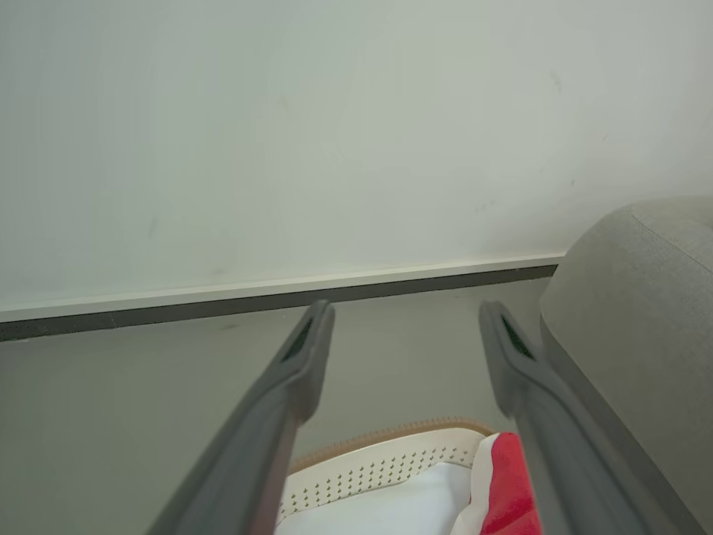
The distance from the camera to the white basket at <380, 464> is 41 cm.
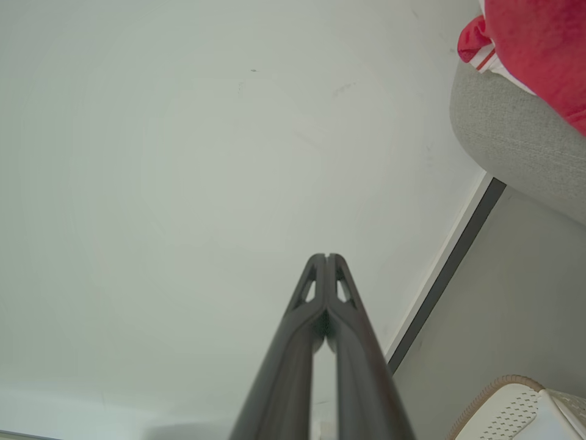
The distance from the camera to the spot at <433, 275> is 73 cm.
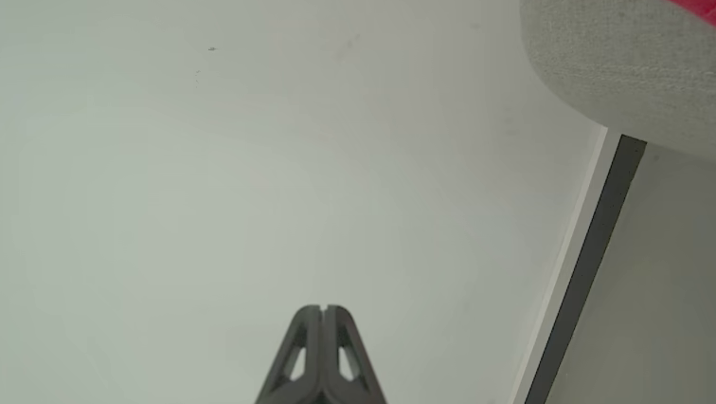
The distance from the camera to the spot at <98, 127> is 60 cm.
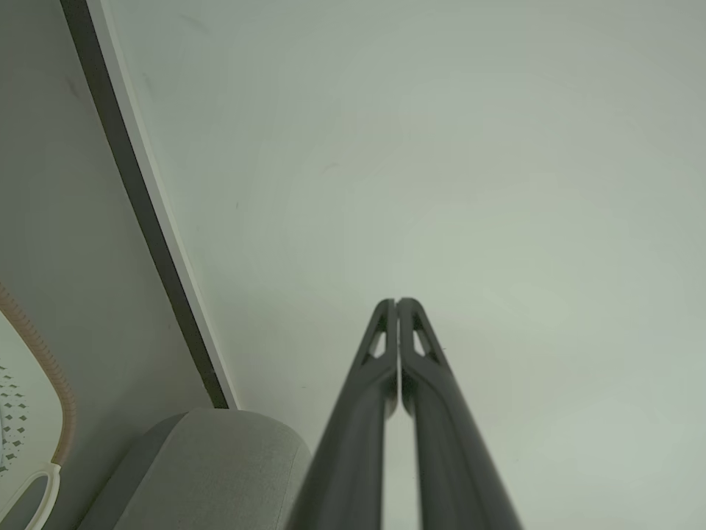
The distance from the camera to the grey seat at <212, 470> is 59 cm.
